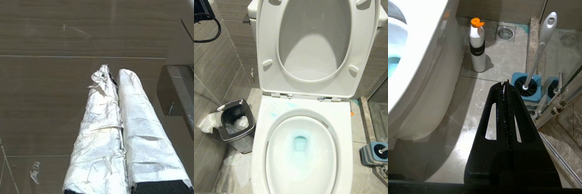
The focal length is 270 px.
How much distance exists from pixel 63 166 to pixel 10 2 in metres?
0.480

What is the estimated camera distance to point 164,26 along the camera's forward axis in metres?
0.428

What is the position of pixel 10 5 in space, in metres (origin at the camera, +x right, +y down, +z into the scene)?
(-0.122, -0.130, 0.364)

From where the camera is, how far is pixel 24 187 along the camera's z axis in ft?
2.533

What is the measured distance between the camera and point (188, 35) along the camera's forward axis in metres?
0.271

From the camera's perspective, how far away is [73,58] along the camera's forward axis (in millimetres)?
453

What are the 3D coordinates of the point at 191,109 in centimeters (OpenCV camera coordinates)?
(7.8, 1.0, 21.8)

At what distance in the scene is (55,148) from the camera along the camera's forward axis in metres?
0.650

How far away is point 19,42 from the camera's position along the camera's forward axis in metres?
0.412

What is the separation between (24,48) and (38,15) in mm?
66

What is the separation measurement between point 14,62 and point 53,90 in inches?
3.86

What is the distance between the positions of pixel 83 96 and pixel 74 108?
0.132 ft

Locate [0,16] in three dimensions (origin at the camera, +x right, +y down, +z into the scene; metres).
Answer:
(-0.141, -0.117, 0.375)

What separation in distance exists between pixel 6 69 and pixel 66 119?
0.598 feet

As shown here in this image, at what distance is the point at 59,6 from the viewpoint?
378mm

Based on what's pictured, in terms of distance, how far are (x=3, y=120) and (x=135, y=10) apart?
348mm

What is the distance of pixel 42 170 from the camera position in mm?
718

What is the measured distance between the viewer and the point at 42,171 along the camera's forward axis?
72.1cm
